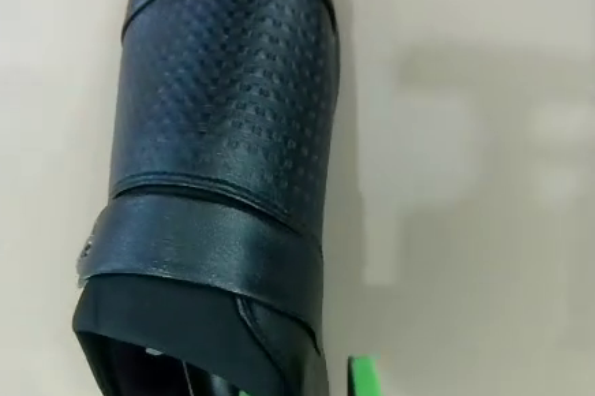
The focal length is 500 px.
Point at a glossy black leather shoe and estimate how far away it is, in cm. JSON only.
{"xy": [202, 258], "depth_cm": 11.9}
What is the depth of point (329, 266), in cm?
20.9
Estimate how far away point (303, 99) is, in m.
0.145
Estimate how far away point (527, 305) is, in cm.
19.5
